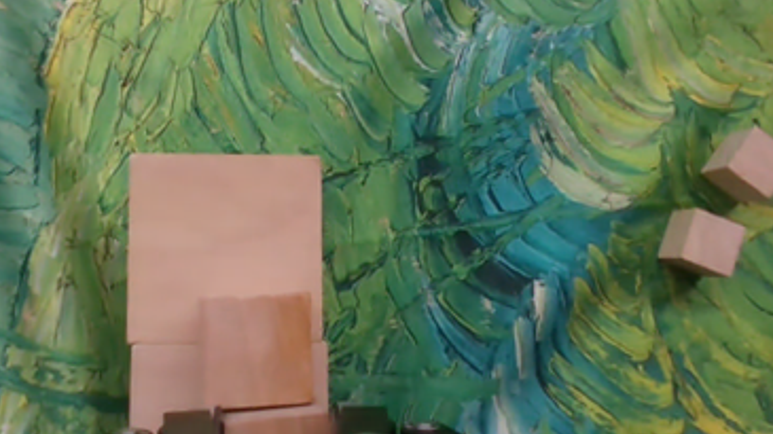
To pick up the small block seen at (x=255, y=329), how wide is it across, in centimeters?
3.0
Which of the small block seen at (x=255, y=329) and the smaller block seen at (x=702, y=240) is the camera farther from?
smaller block
